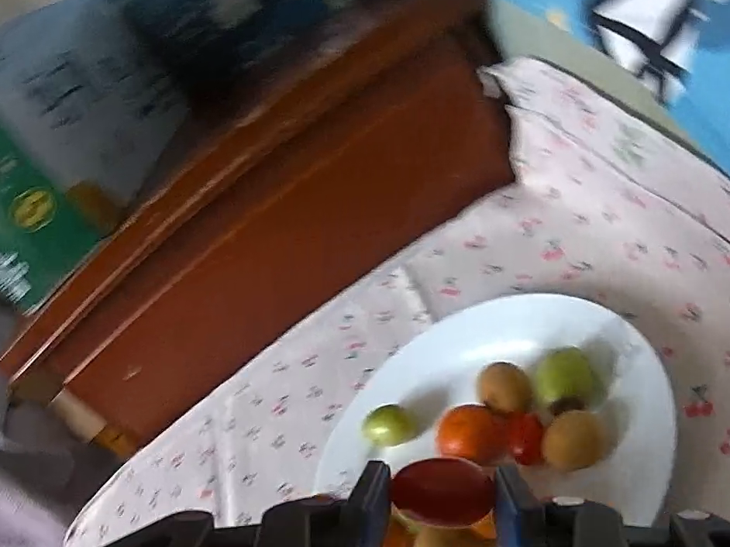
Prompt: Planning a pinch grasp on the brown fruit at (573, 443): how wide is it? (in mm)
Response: Somewhere near 29mm.

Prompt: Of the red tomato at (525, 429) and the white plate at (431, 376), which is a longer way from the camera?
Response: the white plate

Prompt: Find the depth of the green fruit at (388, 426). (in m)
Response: Roughly 0.317m from the viewpoint.

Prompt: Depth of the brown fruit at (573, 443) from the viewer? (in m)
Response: That's 0.248m.

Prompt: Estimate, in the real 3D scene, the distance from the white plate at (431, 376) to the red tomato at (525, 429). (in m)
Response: Estimated: 0.091m.

